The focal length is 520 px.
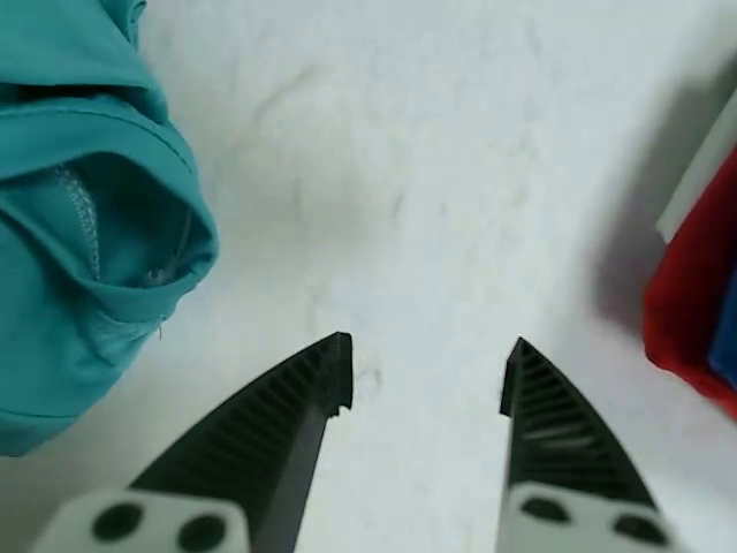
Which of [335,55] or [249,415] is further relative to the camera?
[335,55]

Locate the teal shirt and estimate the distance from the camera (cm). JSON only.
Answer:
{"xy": [81, 230], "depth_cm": 14.7}

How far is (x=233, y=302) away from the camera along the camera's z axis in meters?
0.185

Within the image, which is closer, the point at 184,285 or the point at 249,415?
the point at 249,415

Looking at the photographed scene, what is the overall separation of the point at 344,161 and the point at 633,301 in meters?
0.124

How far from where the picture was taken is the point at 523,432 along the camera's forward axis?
0.095m

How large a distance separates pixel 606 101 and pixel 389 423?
15.1cm

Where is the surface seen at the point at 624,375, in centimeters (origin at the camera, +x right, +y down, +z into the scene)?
(9.5, 3.8, 20.2)

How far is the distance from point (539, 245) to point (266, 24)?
0.131 metres

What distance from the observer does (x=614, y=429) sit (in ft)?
0.655

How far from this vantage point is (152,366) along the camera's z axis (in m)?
0.181

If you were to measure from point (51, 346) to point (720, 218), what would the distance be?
21.7 centimetres

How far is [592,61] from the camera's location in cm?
20.7

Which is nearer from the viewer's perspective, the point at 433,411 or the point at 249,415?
the point at 249,415

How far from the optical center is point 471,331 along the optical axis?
0.195m

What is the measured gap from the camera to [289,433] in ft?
0.316

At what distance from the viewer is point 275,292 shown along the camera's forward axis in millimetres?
187

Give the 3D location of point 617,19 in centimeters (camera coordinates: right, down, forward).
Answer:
(9.6, -10.4, 20.9)
